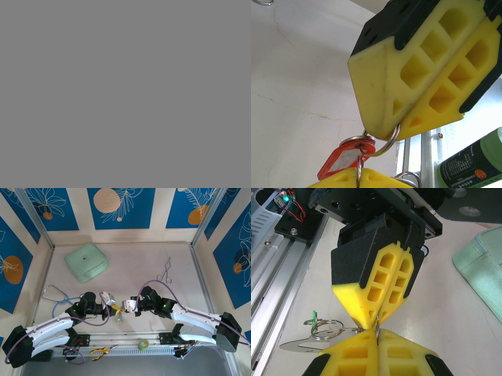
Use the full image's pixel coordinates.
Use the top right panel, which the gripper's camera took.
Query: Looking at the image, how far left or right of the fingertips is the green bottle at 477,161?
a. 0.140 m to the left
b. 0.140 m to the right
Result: b.
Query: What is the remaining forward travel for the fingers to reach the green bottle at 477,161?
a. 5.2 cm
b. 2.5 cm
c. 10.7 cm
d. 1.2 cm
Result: c.
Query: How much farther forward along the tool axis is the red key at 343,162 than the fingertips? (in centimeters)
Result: 1.3 cm
